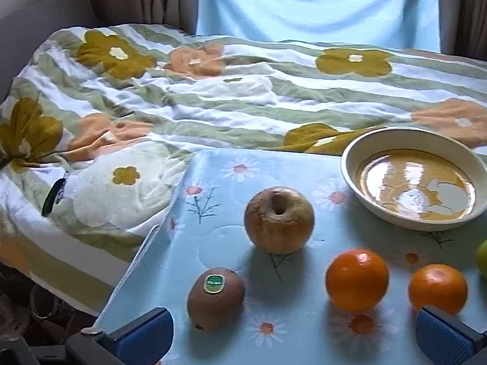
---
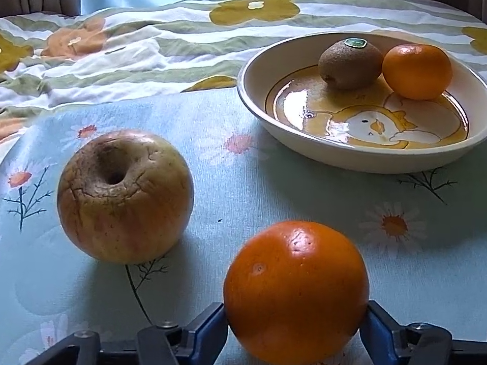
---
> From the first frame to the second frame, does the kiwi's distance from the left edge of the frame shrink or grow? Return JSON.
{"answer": "grow"}
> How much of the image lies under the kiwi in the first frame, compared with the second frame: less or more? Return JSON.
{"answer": "less"}
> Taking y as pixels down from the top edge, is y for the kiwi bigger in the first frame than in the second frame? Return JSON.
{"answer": "yes"}
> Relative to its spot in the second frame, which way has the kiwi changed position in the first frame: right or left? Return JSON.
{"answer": "left"}
